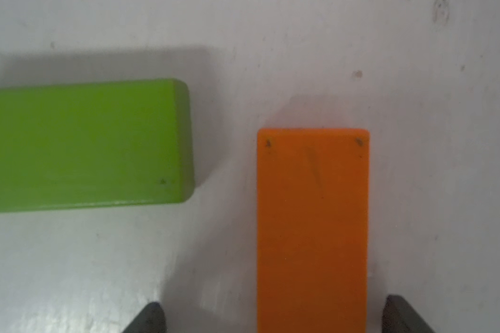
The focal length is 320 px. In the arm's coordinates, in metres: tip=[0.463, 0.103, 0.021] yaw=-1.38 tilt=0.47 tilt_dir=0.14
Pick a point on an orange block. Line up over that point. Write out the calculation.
Orange block: at (313, 261)
Where the gripper would land: (263, 318)
Error right in the image ~ 0.011 m
Error up in the image ~ 0.021 m
Image right, in the arm's axes = (cos(yaw), sin(yaw)) = (cos(-1.38), sin(-1.38)) = (0.190, -0.982)
Image up, in the arm's axes = (-sin(yaw), cos(yaw)) = (0.982, 0.190)
Move = error right * image right + error up * image up = 0.011 * (0.190, -0.982) + 0.021 * (0.982, 0.190) = (0.023, -0.007) m
Target = tip + move = (0.463, 0.103) + (0.023, -0.007) = (0.486, 0.096) m
Length of the move = sqrt(0.023**2 + (-0.007)**2) = 0.024 m
Lined up before moving (within 0.02 m)? 0.024 >= 0.02, so no
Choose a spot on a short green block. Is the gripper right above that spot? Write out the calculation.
Short green block: at (64, 146)
Where the gripper would land: (263, 318)
Error right in the image ~ -0.051 m
Error up in the image ~ 0.048 m
Image right, in the arm's axes = (cos(yaw), sin(yaw)) = (cos(-1.38), sin(-1.38)) = (0.190, -0.982)
Image up, in the arm's axes = (-sin(yaw), cos(yaw)) = (0.982, 0.190)
Move = error right * image right + error up * image up = -0.051 * (0.190, -0.982) + 0.048 * (0.982, 0.190) = (0.037, 0.059) m
Target = tip + move = (0.463, 0.103) + (0.037, 0.059) = (0.500, 0.162) m
Length of the move = sqrt(0.037**2 + 0.059**2) = 0.070 m
Lined up (within 0.02 m)? 0.070 >= 0.02, so no
